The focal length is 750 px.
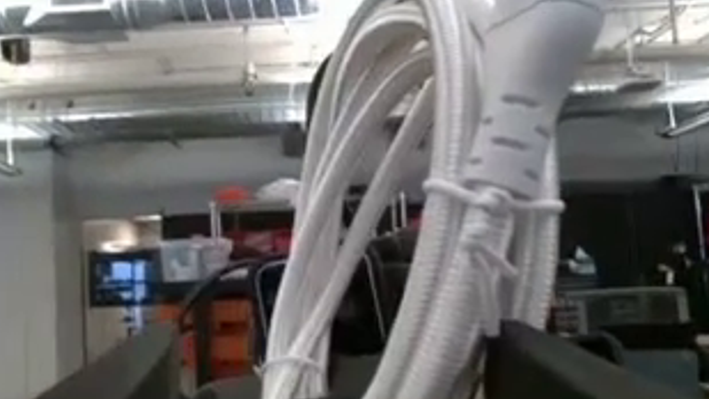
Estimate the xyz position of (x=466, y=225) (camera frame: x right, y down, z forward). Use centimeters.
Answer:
(1.5, 0.4, 10.3)

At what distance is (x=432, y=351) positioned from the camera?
104 mm

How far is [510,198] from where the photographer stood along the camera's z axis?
0.337ft

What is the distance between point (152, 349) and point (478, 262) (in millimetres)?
44

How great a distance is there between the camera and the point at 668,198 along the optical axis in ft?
15.883

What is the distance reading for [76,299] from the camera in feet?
15.859

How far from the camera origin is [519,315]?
0.103 m

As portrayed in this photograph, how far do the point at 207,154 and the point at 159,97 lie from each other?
1.956 feet

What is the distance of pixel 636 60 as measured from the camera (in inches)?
186.84

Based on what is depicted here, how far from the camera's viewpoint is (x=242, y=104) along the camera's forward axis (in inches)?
182.12

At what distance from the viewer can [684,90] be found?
4.913 m

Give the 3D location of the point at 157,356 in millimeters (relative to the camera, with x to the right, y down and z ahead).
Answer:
(-24, 19, 88)

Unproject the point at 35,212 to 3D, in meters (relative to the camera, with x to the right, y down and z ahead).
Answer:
(-2.198, 0.086, 4.874)

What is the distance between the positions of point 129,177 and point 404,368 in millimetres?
5099

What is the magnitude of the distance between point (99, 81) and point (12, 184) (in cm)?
114.7

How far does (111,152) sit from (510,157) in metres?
5.178

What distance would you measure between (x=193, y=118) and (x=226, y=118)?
20.7 cm

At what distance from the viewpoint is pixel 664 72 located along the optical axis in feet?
15.789
